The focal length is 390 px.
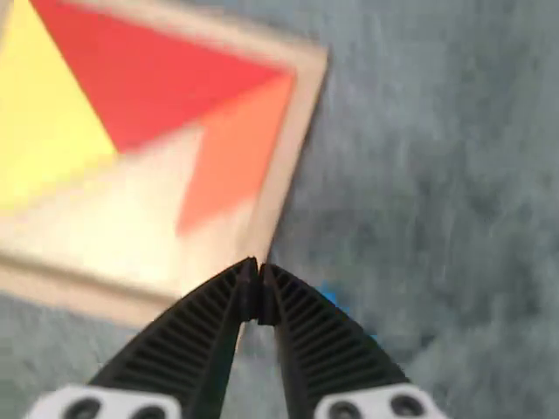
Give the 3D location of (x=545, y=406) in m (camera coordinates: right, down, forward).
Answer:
(0.111, 0.085, 0.169)

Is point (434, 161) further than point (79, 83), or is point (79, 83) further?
point (434, 161)

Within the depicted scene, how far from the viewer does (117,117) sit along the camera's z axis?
0.461ft

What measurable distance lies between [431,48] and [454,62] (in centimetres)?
1.1

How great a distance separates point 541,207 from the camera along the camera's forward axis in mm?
163

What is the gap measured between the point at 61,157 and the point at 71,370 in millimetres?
84

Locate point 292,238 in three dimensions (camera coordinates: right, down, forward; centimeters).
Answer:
(0.2, 1.2, 15.9)

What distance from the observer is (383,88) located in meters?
0.156

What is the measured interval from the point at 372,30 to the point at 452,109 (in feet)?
0.146

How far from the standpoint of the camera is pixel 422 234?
0.161 metres

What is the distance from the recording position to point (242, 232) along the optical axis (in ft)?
0.505

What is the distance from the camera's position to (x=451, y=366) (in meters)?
0.165

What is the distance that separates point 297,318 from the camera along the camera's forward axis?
0.326 ft

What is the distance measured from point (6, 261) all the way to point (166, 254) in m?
0.058

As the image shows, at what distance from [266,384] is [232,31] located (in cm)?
13.7

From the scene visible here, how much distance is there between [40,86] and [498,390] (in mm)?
215

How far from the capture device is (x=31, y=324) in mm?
153

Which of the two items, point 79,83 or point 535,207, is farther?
point 535,207

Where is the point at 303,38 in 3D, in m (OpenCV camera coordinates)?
(0.006, -0.066, 0.152)

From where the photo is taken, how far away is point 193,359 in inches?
3.32
